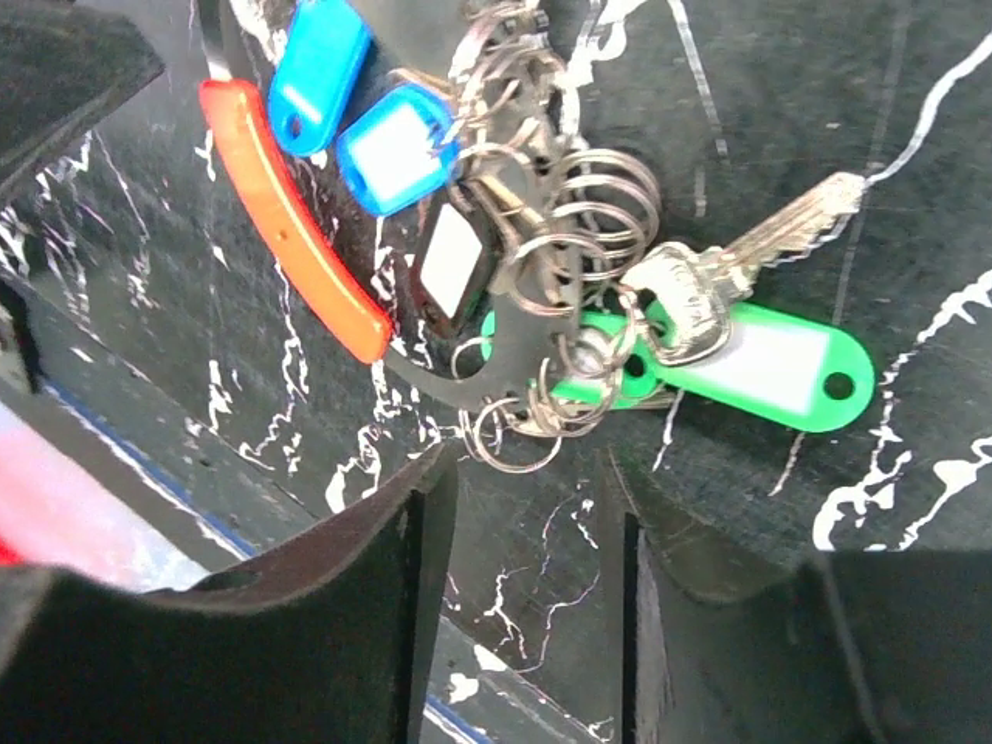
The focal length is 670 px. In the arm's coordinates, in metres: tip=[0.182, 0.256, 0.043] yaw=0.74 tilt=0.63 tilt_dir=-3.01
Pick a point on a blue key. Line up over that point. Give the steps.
Blue key: pixel (326, 50)
Where the gripper would land: (573, 408)
Gap right in the image ≈ -0.062 m
Gap up in the image ≈ 0.078 m
Image right, in the arm's axes = (cos(yaw), sin(yaw)) = (cos(0.74), sin(0.74)) = (0.738, 0.674)
Image up, in the arm's axes = (-sin(yaw), cos(yaw)) = (-0.674, 0.738)
Move = gap right * image right + gap up * image up = -0.062 * (0.738, 0.674) + 0.078 * (-0.674, 0.738) = (-0.098, 0.016) m
New position = tip + move = (0.182, 0.256) + (-0.098, 0.016) = (0.084, 0.272) m
Distance to move = sqrt((-0.098)^2 + 0.016^2) = 0.099 m
Already lined up (within 0.02 m)? 0.099 >= 0.02, so no
